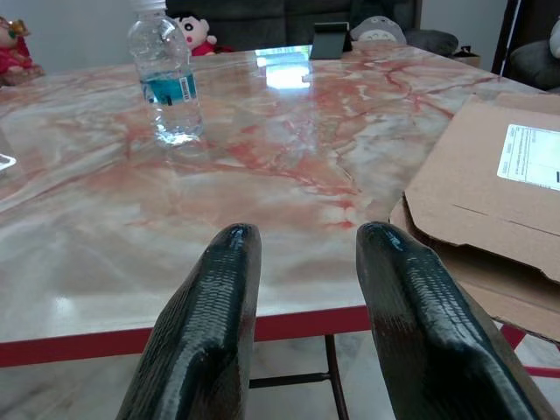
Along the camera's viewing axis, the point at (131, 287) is 7.6 in out.
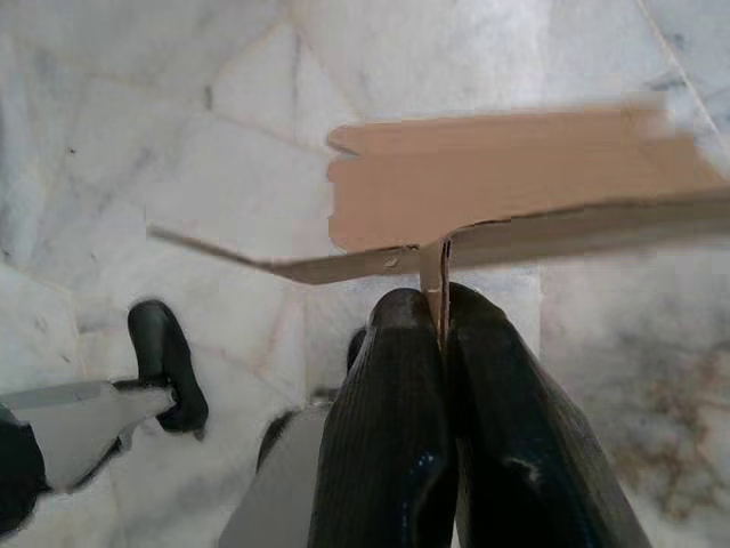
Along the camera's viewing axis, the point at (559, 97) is 23.3 in out.
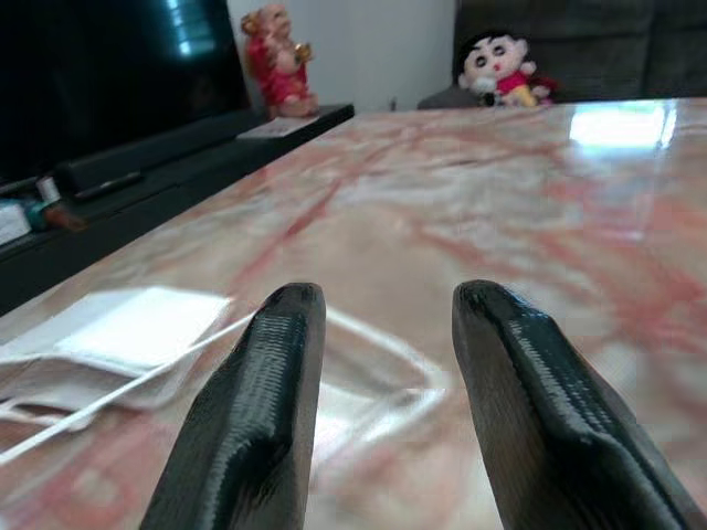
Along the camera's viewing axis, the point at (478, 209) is 15.8 in out.
